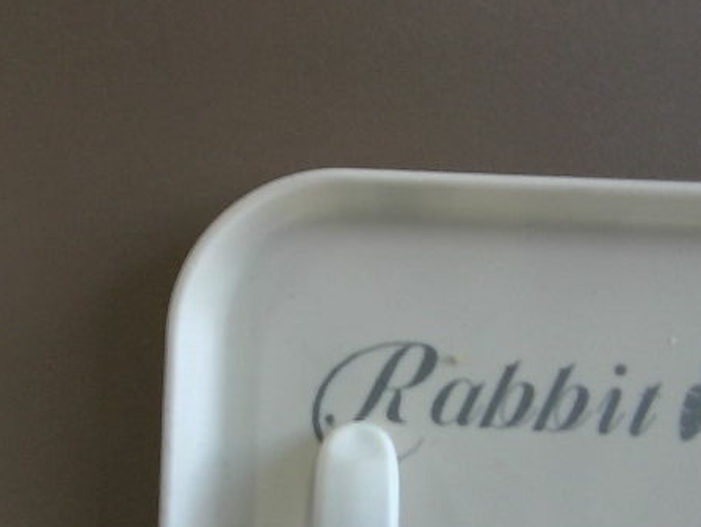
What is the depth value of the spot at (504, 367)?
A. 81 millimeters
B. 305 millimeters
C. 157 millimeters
C

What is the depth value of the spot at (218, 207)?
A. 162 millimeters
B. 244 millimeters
A

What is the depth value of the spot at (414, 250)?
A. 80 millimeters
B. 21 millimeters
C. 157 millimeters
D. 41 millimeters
C

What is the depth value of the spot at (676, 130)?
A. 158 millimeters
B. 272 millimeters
A

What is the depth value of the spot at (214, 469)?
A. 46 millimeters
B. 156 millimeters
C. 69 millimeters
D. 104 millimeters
B

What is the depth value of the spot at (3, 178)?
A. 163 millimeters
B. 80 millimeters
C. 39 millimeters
A

